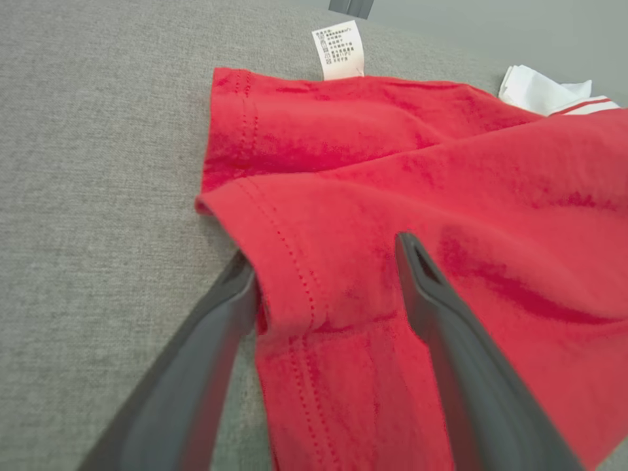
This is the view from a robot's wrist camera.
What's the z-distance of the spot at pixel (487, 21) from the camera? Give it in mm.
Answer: 572 mm.
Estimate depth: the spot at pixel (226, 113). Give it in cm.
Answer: Roughly 13.3 cm.
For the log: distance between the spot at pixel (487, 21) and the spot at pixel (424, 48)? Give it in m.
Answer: My estimate is 0.444 m.
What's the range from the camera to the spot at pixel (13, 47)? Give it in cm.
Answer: The camera is 15.7 cm from the spot at pixel (13, 47).
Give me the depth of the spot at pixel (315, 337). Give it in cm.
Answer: About 11.6 cm from the camera.
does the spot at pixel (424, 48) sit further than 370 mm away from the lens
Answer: no
